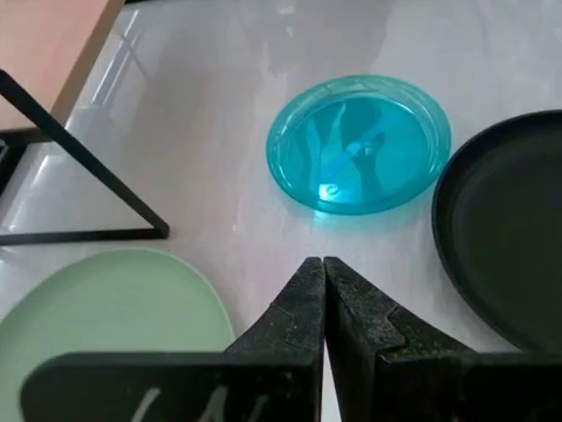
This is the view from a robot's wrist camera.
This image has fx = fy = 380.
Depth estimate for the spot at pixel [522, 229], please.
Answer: 259 millimeters.
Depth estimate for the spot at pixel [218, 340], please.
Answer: 270 millimeters.
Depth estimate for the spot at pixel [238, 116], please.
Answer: 390 millimeters.
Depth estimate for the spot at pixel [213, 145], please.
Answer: 375 millimeters.
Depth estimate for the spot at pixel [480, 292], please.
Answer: 239 millimeters.
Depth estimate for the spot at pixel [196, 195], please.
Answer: 347 millimeters.
